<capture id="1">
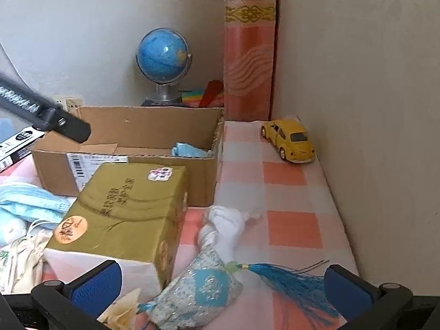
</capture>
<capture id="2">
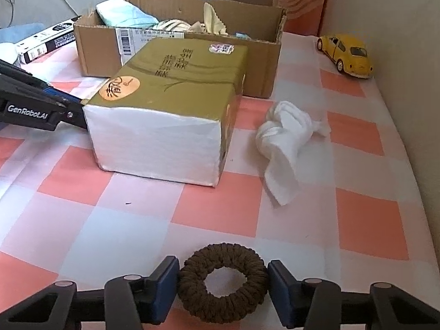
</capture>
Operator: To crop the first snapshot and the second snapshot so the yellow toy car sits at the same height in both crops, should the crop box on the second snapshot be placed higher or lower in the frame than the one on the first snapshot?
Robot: higher
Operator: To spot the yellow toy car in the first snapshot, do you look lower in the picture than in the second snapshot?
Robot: yes
